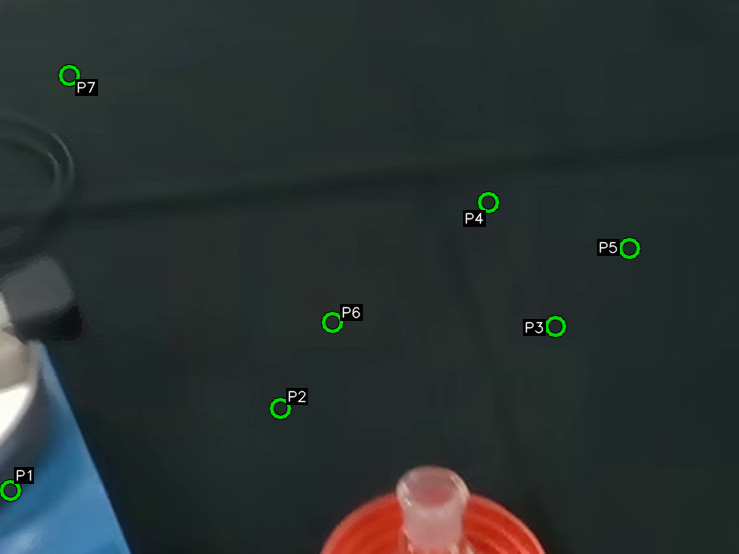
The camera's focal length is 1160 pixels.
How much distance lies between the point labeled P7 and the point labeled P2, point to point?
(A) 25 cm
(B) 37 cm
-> (B)
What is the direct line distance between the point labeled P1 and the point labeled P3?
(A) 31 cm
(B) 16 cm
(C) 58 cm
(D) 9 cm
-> (A)
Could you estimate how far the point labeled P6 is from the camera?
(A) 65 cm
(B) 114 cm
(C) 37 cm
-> (A)
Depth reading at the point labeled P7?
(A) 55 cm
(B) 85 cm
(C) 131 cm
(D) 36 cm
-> (B)
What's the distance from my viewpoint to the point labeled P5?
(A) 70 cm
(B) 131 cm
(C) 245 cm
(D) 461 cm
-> (A)
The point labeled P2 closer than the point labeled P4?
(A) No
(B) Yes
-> (B)
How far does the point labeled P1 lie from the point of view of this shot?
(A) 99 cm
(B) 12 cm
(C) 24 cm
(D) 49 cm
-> (D)
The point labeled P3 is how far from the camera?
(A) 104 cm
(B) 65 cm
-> (B)
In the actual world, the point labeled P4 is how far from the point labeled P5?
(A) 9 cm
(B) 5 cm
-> (A)
